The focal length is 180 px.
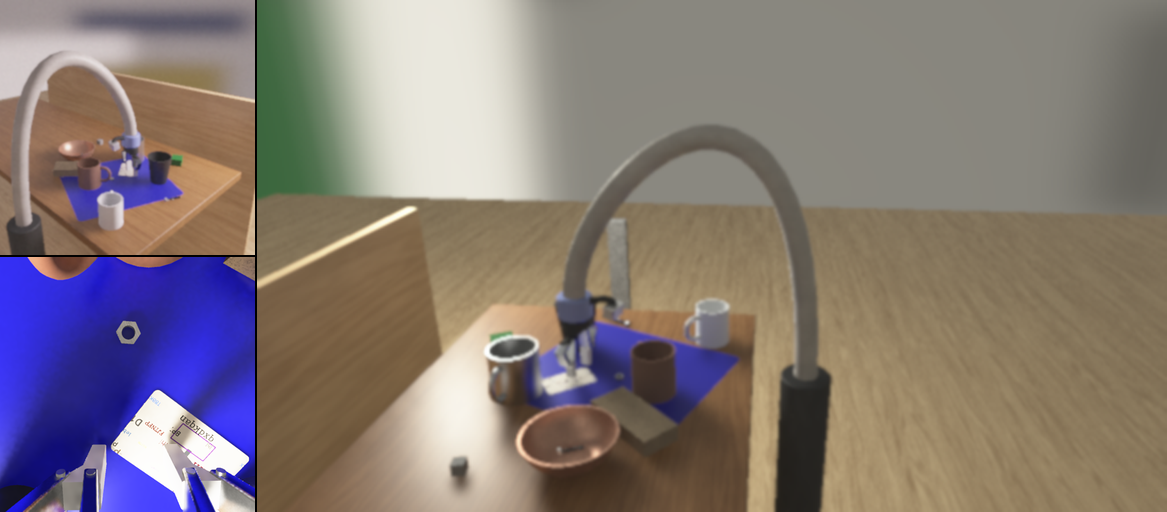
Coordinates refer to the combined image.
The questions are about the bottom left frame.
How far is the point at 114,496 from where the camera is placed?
0.447ft

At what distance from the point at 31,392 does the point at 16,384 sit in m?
0.01

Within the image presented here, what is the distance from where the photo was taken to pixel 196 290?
0.368ft

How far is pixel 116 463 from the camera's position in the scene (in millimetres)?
131

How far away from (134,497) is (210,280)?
0.514ft

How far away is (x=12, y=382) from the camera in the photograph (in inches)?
4.62

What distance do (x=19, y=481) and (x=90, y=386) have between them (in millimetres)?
92

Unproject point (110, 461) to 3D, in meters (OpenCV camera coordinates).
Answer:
(-0.012, 0.056, 0.131)

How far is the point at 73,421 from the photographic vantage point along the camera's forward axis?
4.89 inches

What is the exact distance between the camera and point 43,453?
0.13m

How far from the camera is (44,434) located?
125 millimetres

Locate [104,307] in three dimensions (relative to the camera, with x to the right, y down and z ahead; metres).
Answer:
(-0.014, -0.048, 0.112)

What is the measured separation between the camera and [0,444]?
0.12 meters

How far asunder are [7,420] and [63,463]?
5.0cm
